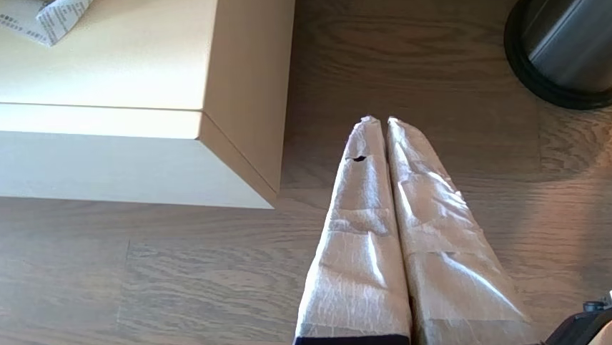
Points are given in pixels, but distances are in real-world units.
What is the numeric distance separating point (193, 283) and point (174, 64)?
17.59 inches

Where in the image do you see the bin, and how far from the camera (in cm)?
[606,15], 51.7 cm

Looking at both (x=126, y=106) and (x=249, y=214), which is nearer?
(x=126, y=106)

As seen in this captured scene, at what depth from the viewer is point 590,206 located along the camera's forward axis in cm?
66.5

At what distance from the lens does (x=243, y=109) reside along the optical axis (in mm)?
398

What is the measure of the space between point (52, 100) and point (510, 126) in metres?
0.628

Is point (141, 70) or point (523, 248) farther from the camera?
point (523, 248)

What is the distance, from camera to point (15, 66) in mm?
321

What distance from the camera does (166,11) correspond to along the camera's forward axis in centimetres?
31.6

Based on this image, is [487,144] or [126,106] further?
[487,144]

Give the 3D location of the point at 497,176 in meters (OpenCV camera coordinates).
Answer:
(0.295, 0.007, 0.691)

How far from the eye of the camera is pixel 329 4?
0.790 meters

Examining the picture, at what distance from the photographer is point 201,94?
0.983ft

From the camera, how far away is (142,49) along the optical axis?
312 millimetres

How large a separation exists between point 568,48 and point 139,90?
569 mm

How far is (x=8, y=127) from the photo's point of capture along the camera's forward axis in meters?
0.313

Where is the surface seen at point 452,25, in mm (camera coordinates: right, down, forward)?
(249, -248, 758)

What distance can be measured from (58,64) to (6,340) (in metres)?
0.551
